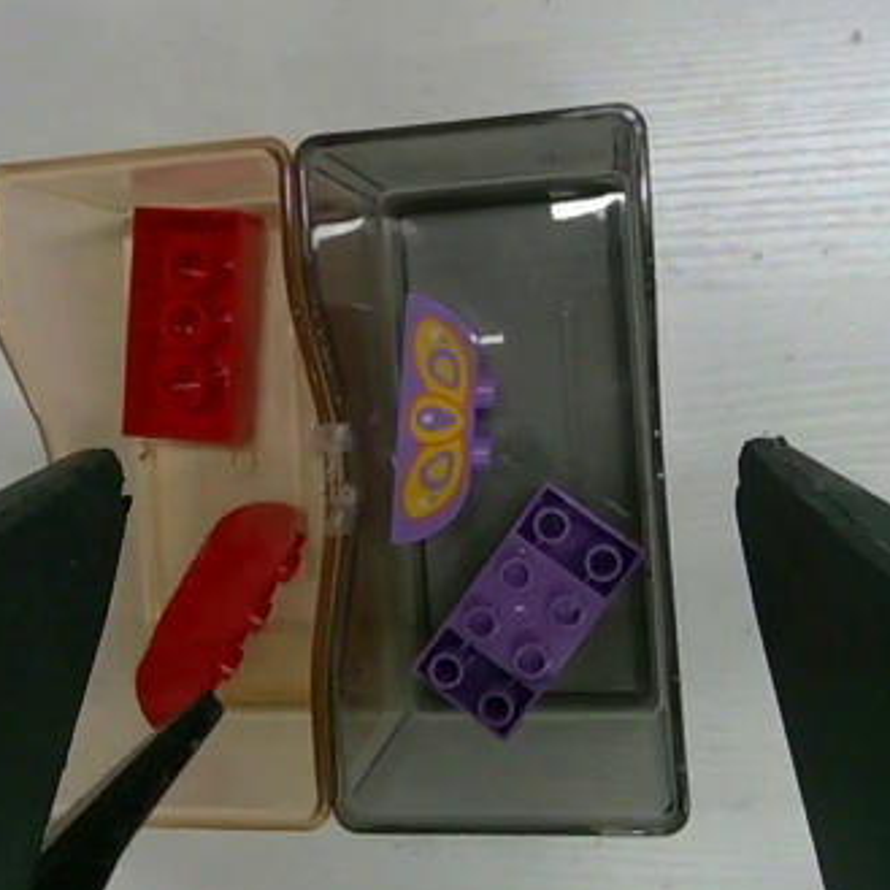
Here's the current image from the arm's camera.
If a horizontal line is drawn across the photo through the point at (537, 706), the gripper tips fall above it.
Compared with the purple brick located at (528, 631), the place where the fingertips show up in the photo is higher.
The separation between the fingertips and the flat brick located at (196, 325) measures 16.1 centimeters.
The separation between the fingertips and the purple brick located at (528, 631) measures 14.2 centimeters.
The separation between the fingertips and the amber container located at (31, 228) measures 16.4 centimeters.
